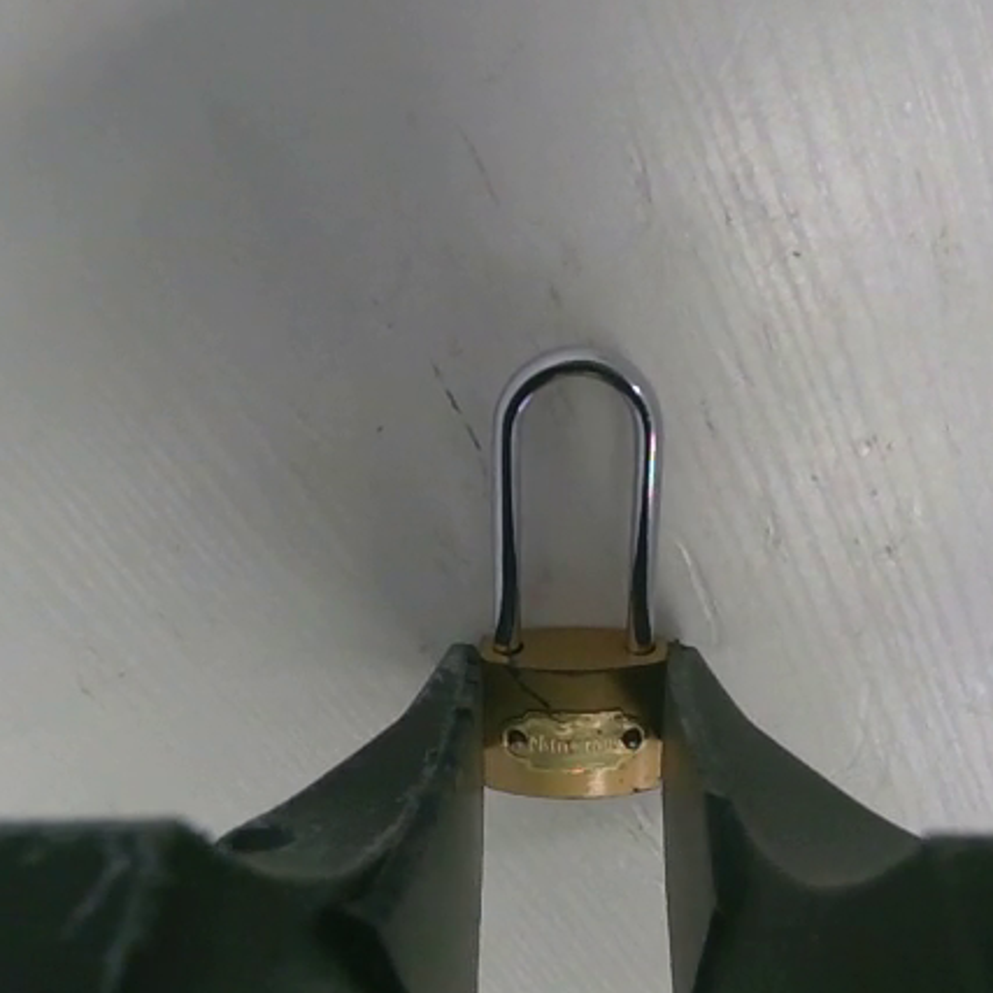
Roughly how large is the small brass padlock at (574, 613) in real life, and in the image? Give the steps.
True size ≈ 7.1 cm
Edges: (574, 349), (574, 796)
Size in pixels = 796 − 349 = 447 px
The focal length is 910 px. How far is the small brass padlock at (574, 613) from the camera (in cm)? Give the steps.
Depth = focal length × true size / size in pixels = 910 × 7.1 / 447 = 14.5 cm
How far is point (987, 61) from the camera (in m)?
0.112
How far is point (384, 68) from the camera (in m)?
0.111
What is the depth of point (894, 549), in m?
0.143
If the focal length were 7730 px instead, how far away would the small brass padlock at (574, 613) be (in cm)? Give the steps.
Depth = focal length × true size / size in pixels = 7730 × 7.1 / 447 = 122.8 cm
